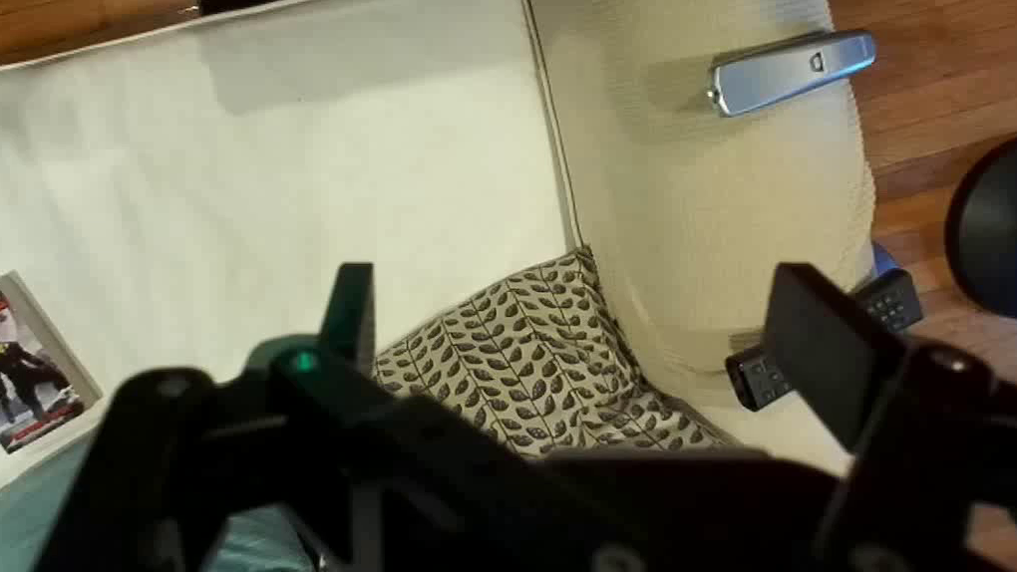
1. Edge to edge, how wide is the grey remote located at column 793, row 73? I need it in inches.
1.9 inches
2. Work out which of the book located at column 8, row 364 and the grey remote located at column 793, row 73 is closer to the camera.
the grey remote
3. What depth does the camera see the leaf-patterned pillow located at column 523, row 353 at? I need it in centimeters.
76.0 centimeters
